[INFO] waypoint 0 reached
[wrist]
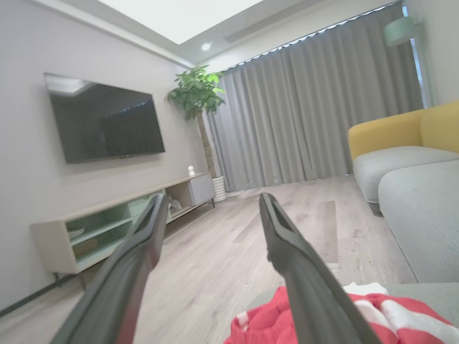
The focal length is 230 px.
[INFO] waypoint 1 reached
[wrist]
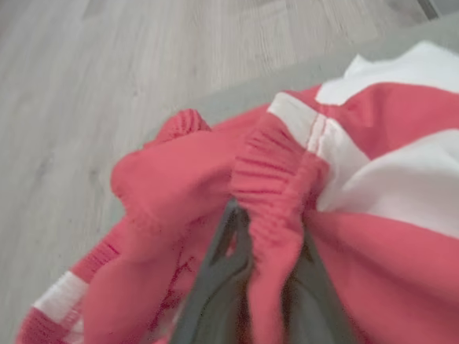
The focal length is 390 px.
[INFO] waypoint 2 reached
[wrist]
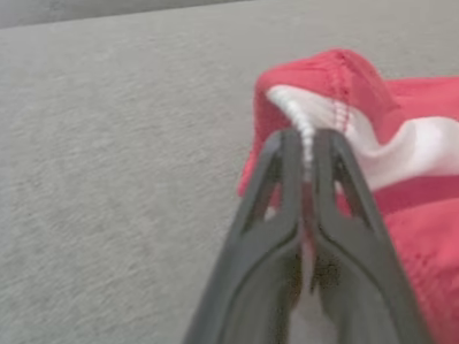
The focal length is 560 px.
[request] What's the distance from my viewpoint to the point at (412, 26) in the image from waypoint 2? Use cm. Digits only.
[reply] 36
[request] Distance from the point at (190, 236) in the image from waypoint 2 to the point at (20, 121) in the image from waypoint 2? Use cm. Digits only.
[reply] 10
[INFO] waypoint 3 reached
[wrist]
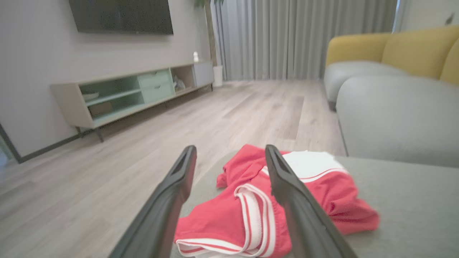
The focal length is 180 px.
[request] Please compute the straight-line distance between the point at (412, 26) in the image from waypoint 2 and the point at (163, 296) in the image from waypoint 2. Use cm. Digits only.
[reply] 26
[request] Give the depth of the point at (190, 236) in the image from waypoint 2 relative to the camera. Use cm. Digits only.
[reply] 22
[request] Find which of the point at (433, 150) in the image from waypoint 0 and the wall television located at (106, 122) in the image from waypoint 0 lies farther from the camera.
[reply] wall television located at (106, 122) in the image from waypoint 0
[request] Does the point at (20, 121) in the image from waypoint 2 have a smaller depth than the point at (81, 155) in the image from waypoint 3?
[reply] yes
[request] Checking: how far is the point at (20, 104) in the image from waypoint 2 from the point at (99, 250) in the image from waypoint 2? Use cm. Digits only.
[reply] 9
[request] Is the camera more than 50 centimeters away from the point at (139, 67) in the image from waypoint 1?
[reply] yes
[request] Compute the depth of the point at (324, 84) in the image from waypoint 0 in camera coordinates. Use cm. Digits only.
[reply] 343
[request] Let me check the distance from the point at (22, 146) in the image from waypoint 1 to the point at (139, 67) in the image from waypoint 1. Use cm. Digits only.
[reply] 38
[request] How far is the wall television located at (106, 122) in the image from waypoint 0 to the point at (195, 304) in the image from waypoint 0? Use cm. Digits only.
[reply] 182
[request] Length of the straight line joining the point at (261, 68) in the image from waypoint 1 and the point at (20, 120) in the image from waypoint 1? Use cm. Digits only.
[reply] 74
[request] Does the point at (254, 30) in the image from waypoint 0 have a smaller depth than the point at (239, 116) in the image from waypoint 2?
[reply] no
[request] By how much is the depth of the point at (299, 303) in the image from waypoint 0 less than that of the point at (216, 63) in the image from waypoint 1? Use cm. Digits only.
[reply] 91
